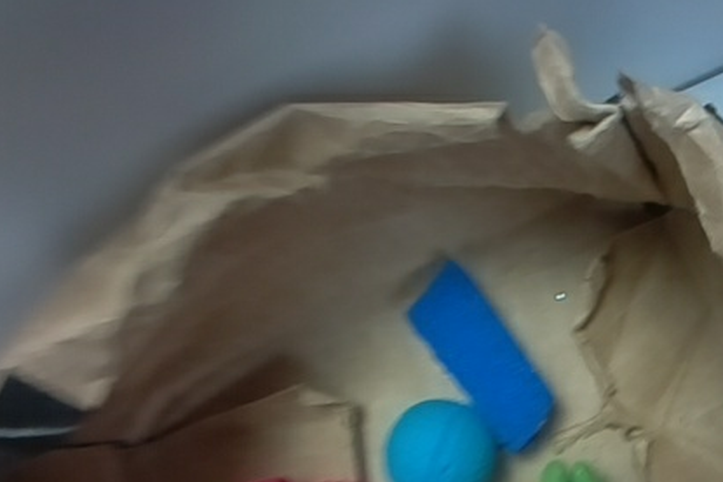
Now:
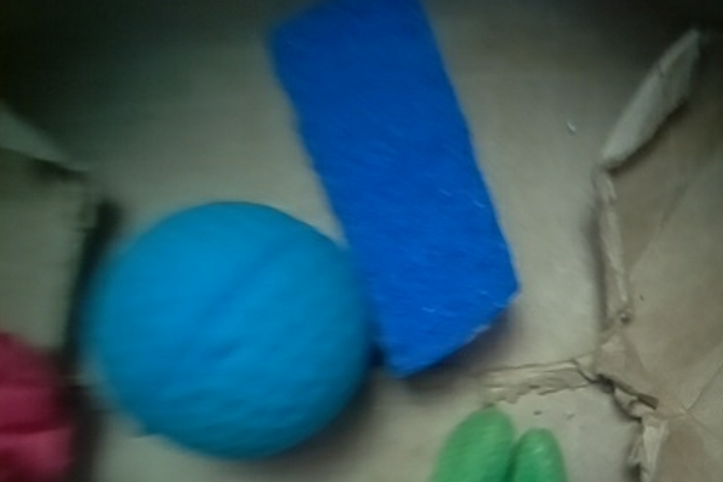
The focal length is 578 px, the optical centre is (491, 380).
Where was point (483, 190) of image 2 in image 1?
[524, 361]
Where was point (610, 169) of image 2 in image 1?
[579, 328]
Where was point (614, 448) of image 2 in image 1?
[626, 456]
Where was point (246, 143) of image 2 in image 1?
[408, 360]
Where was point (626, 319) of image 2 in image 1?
[612, 392]
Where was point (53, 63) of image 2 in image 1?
[304, 348]
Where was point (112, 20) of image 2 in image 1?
[325, 320]
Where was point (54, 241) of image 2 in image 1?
[340, 434]
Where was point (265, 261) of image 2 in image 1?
[447, 429]
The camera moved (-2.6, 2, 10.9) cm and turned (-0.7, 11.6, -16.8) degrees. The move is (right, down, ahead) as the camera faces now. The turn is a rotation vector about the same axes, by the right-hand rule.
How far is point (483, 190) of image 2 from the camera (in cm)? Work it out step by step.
Match in image 1: (524, 361)
Lens distortion: small
Without the rotation = (524, 361) rotated by (0.7, -11.6, 16.8) degrees = (413, 347)
Shift in y = 347 - 190 = 157 px
Pixels from centre = 347 - 380 = -33 px
Depth = (focal length * move down - pixels from centre * move ahead) / shift = (578 * 2 - (-33) * 10.9) / 157 = (1156 - (-359.7)) / 157 = 1515.7 / 157 = 9.7 cm
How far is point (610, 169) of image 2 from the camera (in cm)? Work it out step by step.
Match in image 1: (579, 328)
Lens distortion: small
Without the rotation = (579, 328) rotated by (0.7, -11.6, 16.8) degrees = (475, 332)
Shift in y = 332 - 169 = 163 px
Pixels from centre = 332 - 380 = -48 px
Depth = (focal length * move down - pixels from centre * move ahead) / shift = (578 * 2 - (-48) * 10.9) / 163 = (1156 - (-523.2)) / 163 = 1679.2 / 163 = 10.3 cm
